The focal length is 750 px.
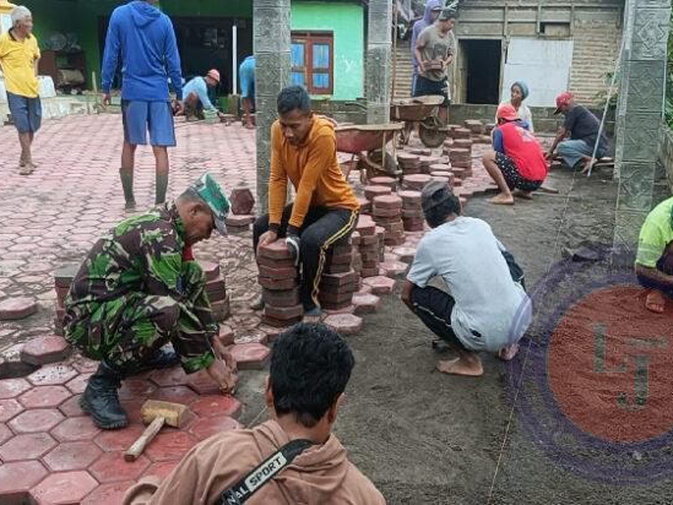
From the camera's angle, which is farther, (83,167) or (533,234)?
(83,167)

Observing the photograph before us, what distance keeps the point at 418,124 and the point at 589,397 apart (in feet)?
26.9

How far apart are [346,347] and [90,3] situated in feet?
62.5

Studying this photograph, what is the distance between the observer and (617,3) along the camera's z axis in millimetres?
17509

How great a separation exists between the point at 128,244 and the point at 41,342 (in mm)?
1237

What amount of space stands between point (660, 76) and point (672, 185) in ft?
11.3

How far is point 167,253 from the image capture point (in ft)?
10.7

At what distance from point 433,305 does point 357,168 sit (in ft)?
15.1

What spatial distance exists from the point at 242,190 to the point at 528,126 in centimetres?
424

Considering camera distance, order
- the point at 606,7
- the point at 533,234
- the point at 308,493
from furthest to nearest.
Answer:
the point at 606,7
the point at 533,234
the point at 308,493

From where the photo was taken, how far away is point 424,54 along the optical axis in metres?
11.4

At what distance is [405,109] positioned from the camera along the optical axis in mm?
10354

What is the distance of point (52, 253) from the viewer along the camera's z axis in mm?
5837

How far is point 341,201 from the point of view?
4.81 meters

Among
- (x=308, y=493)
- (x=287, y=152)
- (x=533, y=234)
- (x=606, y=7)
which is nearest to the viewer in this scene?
(x=308, y=493)

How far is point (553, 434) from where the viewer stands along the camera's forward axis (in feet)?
11.5

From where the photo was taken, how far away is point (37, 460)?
3169 mm

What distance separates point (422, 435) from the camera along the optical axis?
11.4 feet

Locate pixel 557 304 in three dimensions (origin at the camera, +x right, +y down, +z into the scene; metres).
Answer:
(1.56, 0.37, 5.21)

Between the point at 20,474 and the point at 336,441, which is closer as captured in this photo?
the point at 336,441

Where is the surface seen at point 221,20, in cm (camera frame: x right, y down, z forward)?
(-284, -573, 1851)

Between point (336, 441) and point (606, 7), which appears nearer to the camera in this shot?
point (336, 441)

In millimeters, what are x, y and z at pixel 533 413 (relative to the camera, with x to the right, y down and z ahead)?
(984, 803, 3680)
